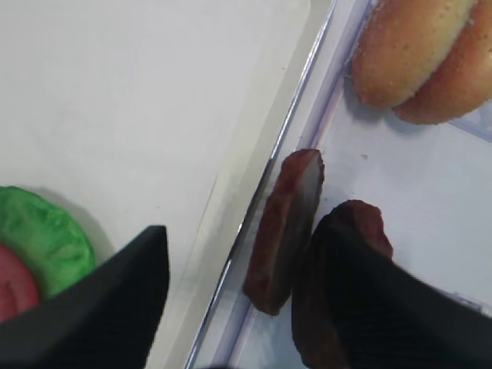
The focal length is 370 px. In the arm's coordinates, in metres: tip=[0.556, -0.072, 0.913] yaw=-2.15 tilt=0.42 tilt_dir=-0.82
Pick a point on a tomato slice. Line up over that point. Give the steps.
Tomato slice: pixel (19, 292)
Where the gripper would land: (225, 216)
Offset right in the picture ~ -0.111 m
Offset up in the picture ~ -0.037 m
Picture right, in the arm's axes = (cos(yaw), sin(yaw)) = (cos(-2.15), sin(-2.15)) = (-0.547, -0.837)
Picture up, in the arm's axes = (-sin(yaw), cos(yaw)) = (0.837, -0.547)
Move = offset right * picture right + offset up * picture up = -0.111 * (-0.547, -0.837) + (-0.037) * (0.837, -0.547) = (0.030, 0.113) m
Goal = tip + move = (0.556, -0.072) + (0.030, 0.113) = (0.586, 0.041) m
Length of the move = sqrt(0.030**2 + 0.113**2) = 0.117 m
Lined up before moving (within 0.02 m)? 0.117 >= 0.02, so no
